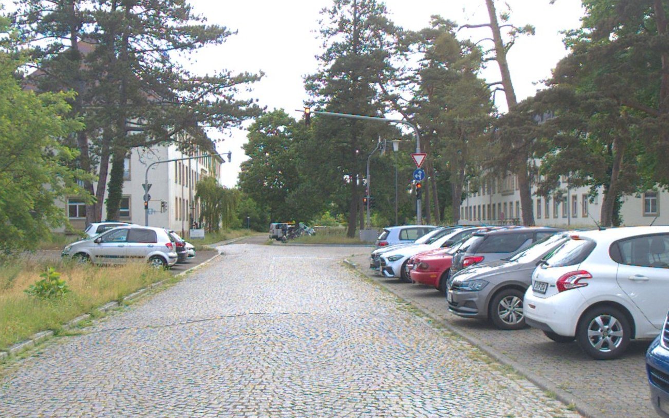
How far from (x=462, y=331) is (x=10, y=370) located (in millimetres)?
6493

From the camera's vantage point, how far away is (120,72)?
146 ft

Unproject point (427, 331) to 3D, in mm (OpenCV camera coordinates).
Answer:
(1394, 1756, 12568)

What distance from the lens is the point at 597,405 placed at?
750cm

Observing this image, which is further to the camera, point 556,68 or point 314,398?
point 556,68

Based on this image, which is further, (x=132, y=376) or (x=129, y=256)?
(x=129, y=256)

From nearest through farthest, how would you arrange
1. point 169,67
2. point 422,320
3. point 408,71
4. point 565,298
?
point 565,298, point 422,320, point 169,67, point 408,71

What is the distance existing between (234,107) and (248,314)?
33181mm

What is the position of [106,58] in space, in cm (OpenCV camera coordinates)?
(-1186, -745, 4299)

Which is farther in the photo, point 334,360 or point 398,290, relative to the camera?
point 398,290

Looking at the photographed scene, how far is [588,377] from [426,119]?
53560 millimetres

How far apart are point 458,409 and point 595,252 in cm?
386

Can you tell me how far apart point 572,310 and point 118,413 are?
5645 mm

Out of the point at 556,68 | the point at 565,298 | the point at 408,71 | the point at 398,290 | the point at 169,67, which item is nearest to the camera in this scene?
the point at 565,298

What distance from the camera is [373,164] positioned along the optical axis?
6791cm

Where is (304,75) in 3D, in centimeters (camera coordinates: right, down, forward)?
(-263, -1091, 7201)

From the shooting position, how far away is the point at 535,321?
10703 millimetres

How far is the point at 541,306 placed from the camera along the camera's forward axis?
10.5 metres

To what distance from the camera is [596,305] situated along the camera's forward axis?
32.3 feet

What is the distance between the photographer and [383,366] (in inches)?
356

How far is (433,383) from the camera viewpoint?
810 centimetres

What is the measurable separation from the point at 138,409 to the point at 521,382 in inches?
160

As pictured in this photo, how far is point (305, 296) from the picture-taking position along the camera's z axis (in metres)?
17.8
